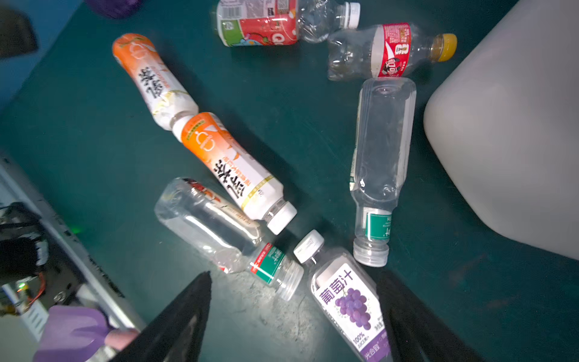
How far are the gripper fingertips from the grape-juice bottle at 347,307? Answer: approx 18.5 centimetres
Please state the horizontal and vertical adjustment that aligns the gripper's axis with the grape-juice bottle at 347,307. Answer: right: 6.7 centimetres and down: 15.4 centimetres
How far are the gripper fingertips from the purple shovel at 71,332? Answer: approx 43.2 centimetres
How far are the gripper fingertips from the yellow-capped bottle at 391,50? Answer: approx 26.8 centimetres
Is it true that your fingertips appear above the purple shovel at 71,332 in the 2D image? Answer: yes
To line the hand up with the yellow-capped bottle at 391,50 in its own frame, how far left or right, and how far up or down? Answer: right: 12.6 centimetres and up: 9.4 centimetres
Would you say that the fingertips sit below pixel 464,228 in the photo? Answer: yes
